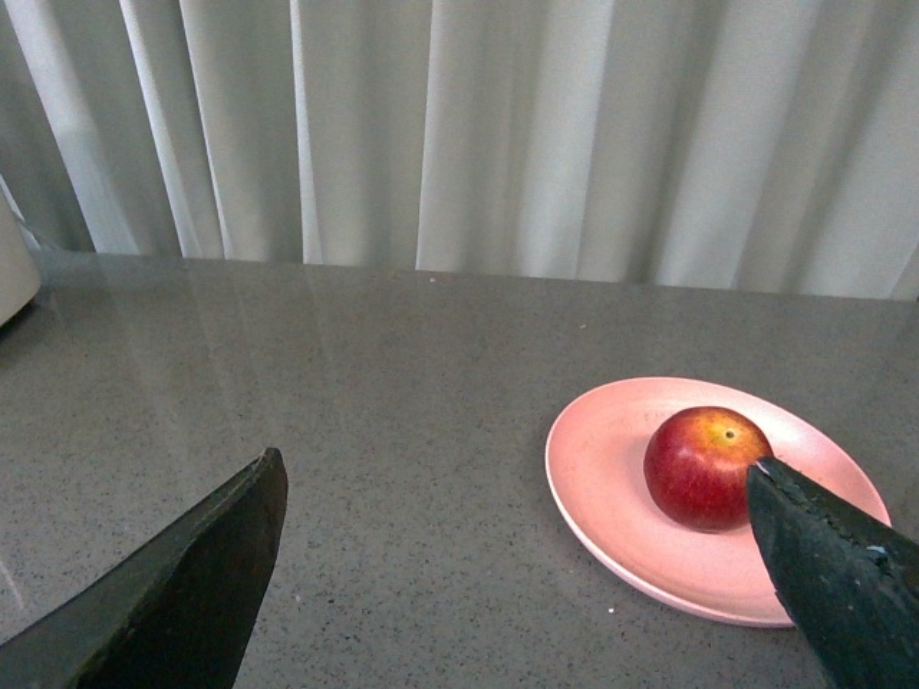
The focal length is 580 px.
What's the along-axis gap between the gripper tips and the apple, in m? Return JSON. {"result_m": 0.198}
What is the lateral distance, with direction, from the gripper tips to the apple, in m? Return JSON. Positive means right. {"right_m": 0.141}
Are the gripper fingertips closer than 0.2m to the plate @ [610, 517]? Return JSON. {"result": false}
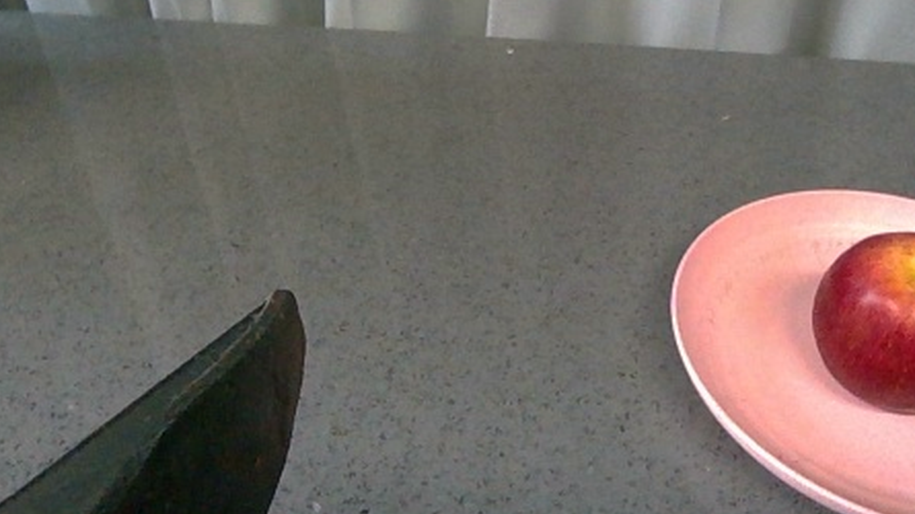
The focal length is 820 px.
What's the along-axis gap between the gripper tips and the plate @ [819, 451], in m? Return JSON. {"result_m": 0.173}
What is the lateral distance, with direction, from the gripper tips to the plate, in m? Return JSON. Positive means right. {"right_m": 0.112}
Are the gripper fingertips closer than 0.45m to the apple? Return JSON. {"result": true}
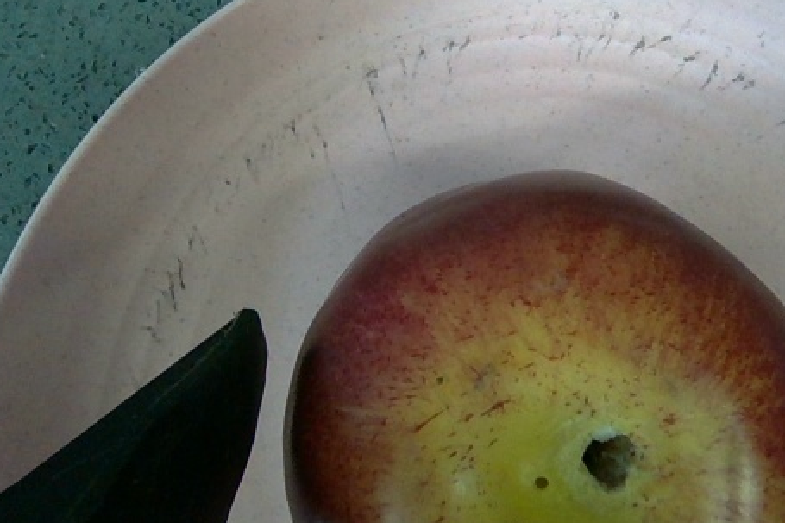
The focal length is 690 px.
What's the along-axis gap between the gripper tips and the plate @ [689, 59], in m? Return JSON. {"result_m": 0.088}
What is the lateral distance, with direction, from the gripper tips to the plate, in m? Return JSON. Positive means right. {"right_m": 0.045}
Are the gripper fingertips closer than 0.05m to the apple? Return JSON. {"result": true}
